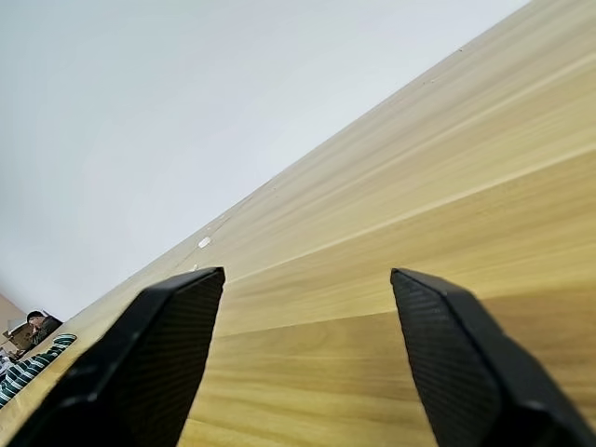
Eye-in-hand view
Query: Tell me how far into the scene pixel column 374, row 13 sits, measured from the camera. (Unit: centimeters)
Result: 41.3 centimeters
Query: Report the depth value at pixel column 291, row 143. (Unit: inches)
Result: 22.3 inches
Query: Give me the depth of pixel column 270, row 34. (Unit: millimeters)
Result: 462 millimeters
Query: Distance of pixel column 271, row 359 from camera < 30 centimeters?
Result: Yes
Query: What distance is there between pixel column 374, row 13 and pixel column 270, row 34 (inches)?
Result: 6.5 inches
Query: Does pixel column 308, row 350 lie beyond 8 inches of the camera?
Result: No
